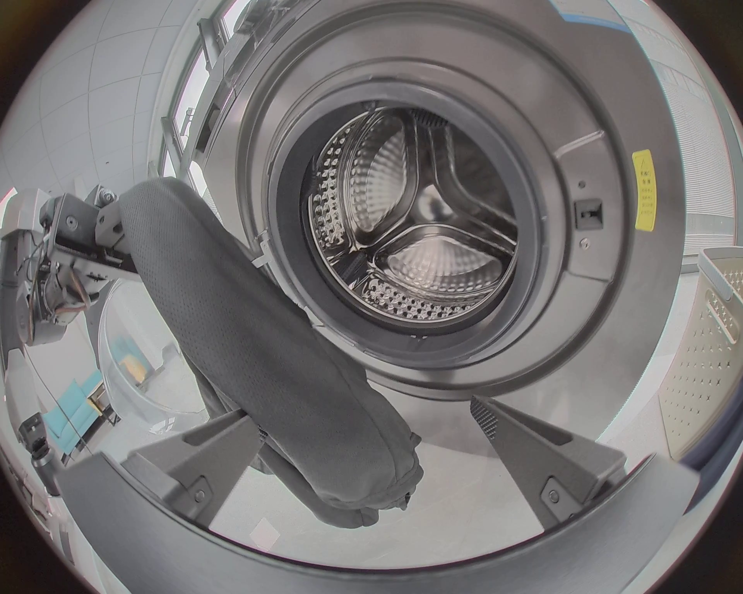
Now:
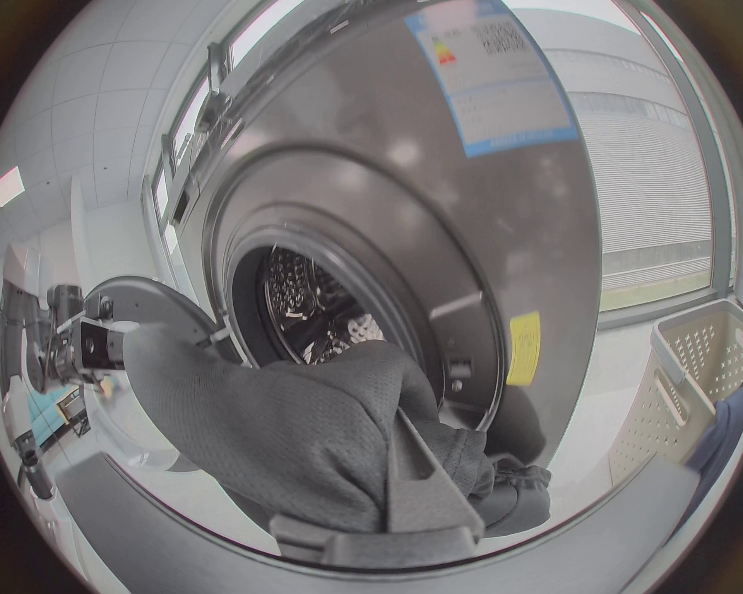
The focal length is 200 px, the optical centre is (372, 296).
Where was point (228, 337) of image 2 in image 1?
[267, 266]
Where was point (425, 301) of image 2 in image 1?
[549, 137]
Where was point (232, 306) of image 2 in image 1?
[275, 220]
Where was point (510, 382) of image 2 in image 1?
[638, 226]
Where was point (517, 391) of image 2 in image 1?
[641, 245]
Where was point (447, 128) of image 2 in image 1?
out of view
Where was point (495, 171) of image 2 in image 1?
out of view
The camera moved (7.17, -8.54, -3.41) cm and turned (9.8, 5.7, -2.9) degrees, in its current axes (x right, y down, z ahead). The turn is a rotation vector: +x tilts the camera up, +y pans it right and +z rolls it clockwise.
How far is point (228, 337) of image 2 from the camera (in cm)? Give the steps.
Match in image 1: (267, 266)
Lens distortion: too large to triangulate
Estimated depth: about 33.3 cm
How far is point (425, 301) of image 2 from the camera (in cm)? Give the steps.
Match in image 1: (549, 137)
Lens distortion: too large to triangulate
Estimated depth: about 14.1 cm
